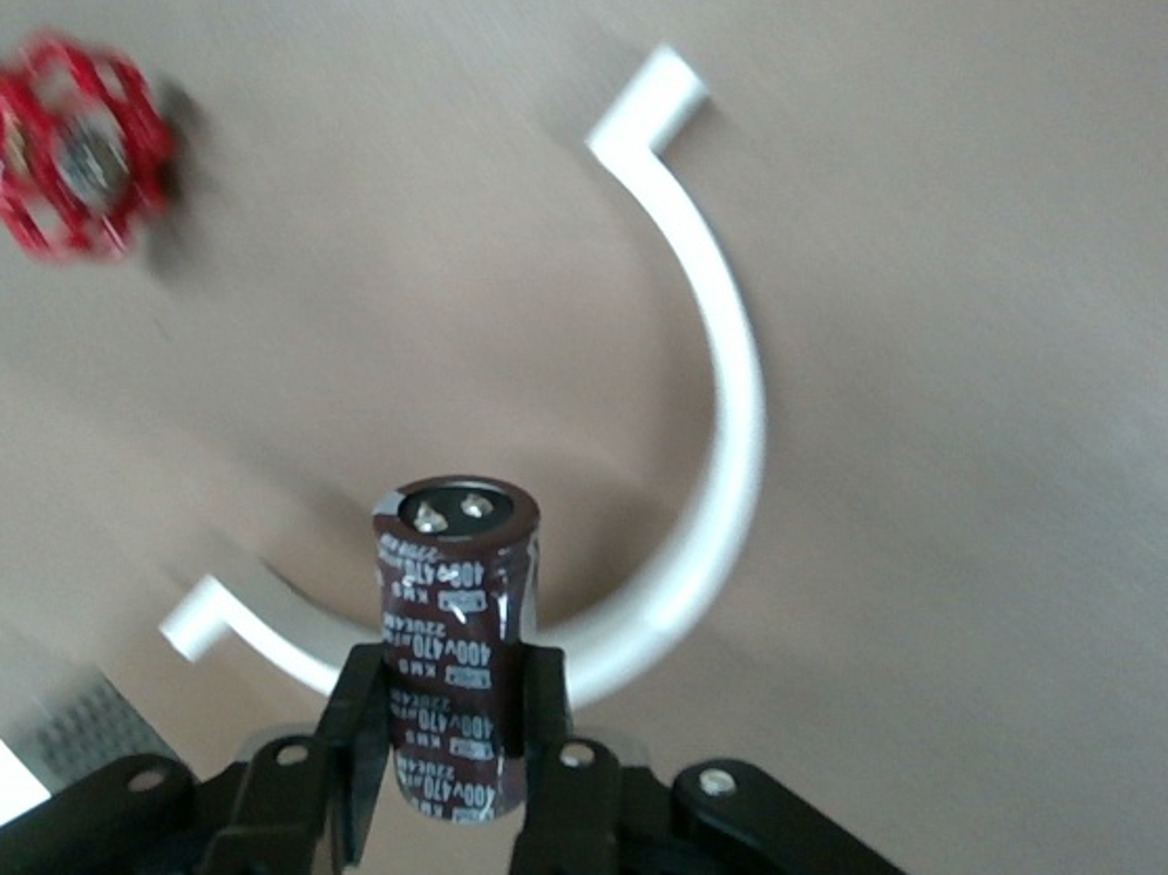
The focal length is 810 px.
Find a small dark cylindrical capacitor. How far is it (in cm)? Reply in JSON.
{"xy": [459, 553], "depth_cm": 13.6}
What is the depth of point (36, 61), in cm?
17.6
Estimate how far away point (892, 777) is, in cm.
21.6
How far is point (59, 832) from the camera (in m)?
0.098
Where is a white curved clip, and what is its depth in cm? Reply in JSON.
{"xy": [626, 635], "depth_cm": 20.3}
